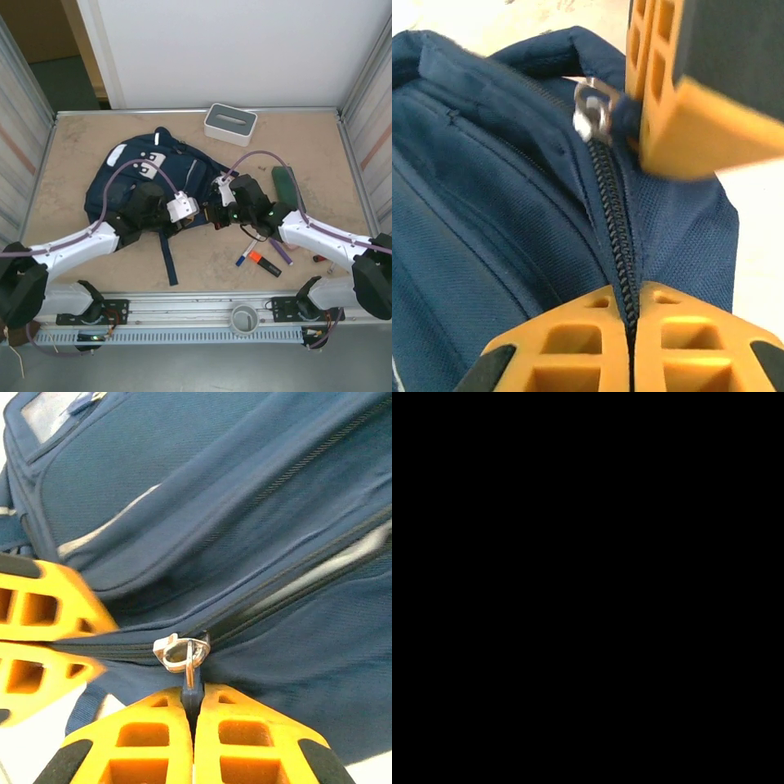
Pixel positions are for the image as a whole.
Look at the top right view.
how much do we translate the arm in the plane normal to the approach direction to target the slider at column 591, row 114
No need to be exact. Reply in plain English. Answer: 1 cm to the left and 4 cm up, roughly.
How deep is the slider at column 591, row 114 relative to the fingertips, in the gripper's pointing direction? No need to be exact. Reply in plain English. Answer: 2 cm along the approach axis.
